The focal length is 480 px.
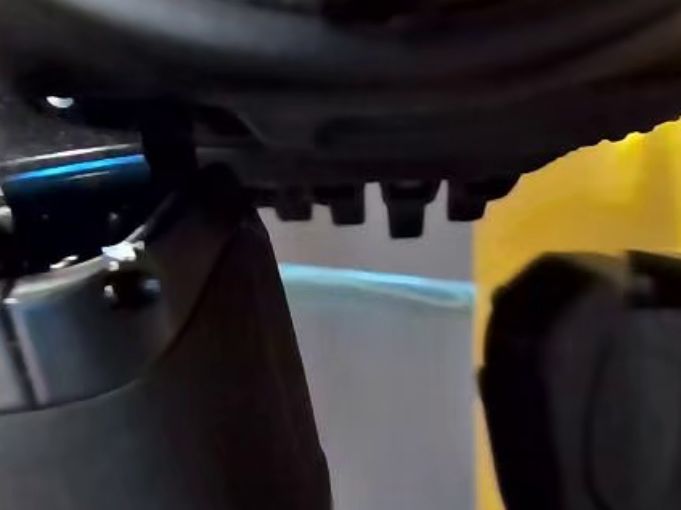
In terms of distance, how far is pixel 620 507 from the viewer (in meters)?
0.092

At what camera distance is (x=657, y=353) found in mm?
88

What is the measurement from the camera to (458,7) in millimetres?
46

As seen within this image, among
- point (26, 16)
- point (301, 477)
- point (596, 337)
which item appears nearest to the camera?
point (26, 16)

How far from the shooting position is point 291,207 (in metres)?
0.091

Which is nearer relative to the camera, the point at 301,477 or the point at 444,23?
the point at 444,23

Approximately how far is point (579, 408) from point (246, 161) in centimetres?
8.4

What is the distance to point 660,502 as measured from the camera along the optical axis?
0.086 m

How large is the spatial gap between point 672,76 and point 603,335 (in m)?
0.058

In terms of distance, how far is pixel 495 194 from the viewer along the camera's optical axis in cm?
8.9

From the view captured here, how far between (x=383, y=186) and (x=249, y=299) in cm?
3.4

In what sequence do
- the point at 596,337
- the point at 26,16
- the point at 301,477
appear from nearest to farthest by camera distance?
the point at 26,16 → the point at 301,477 → the point at 596,337

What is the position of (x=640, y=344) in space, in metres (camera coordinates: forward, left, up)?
(0.090, -0.055, -0.016)

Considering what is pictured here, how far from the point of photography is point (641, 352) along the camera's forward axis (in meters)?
0.090

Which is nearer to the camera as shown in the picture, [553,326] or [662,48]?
[662,48]

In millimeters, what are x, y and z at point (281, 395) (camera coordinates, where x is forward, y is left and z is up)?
(66, 8, -19)

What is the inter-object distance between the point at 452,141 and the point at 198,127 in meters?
0.032

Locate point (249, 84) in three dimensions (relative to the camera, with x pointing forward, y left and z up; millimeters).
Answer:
(51, 10, 18)

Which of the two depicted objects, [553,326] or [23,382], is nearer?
[23,382]

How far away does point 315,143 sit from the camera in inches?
2.48

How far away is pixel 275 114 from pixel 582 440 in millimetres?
90

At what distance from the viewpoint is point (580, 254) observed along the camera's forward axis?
111 mm
